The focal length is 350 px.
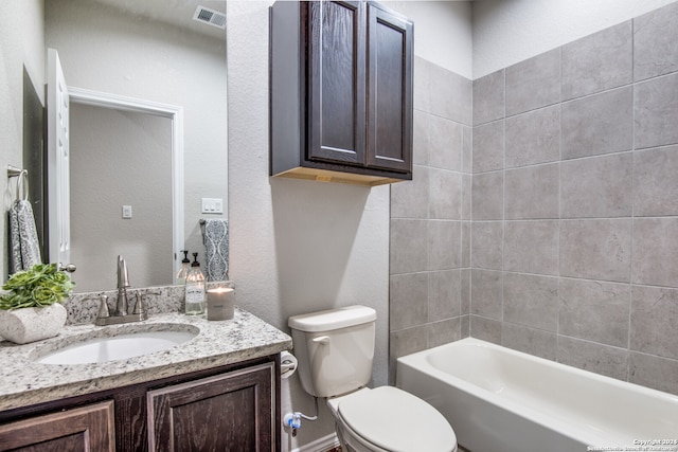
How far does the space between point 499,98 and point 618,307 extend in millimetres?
1351

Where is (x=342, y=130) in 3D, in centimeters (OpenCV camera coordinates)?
(1, -38, 142)

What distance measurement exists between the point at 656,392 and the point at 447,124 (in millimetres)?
1710

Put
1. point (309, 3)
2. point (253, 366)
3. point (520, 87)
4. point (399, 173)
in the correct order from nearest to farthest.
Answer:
1. point (253, 366)
2. point (309, 3)
3. point (399, 173)
4. point (520, 87)

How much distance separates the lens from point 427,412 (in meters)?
1.41

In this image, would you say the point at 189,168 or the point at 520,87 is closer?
the point at 189,168

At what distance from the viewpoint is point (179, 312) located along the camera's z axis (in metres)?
1.36

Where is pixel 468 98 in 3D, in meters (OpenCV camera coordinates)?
(0.87, -0.86, 2.38)

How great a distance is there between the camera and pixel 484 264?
7.56 ft

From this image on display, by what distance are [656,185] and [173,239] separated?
2110 millimetres

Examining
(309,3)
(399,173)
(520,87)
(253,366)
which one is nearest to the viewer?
(253,366)

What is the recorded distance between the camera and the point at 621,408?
64.4 inches

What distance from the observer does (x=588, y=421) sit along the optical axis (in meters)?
1.72

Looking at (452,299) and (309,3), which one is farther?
(452,299)

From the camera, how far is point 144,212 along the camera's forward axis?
1321 mm

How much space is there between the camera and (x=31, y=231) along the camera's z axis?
110 centimetres

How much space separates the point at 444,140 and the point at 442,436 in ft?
5.42

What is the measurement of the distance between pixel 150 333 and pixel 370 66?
4.34 feet

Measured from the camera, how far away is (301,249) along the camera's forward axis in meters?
1.68

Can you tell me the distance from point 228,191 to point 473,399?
1.42 metres

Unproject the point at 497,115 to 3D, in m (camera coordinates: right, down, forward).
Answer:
(1.00, -0.70, 2.24)

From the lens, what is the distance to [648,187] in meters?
1.62

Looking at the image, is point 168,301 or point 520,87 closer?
point 168,301
